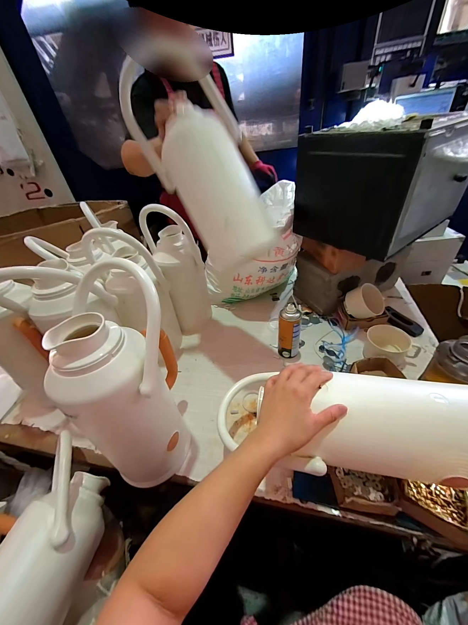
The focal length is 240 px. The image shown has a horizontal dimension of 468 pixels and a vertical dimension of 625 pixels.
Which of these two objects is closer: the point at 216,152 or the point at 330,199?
the point at 216,152

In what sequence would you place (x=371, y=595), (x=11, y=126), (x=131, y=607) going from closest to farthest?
(x=131, y=607), (x=371, y=595), (x=11, y=126)

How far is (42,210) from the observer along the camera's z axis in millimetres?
1310

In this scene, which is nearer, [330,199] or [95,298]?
[95,298]

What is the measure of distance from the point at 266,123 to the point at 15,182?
5.851ft

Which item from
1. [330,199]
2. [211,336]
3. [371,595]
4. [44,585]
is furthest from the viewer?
[211,336]

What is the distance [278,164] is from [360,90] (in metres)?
0.607

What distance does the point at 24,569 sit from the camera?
38.6cm

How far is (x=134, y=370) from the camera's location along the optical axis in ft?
1.187

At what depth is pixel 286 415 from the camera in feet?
1.163

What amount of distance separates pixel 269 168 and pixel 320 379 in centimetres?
105.8

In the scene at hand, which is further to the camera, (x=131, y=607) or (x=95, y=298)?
(x=95, y=298)

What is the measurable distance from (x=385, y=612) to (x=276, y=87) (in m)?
2.188

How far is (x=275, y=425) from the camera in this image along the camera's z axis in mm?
349

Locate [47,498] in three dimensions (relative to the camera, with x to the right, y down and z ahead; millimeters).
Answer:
(-363, 361, 461)

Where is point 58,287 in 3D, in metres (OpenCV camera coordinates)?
(-0.393, -0.055, 0.532)

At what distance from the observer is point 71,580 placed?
412 millimetres

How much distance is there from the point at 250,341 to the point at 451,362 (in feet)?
1.720

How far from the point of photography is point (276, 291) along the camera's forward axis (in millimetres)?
1030

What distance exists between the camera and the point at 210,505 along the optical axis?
30.4 cm

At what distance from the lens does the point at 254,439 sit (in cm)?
34.7

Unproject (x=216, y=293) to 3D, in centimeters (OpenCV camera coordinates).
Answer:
(-7.4, -7.8, 97.6)

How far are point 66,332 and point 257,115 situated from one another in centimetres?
185.1
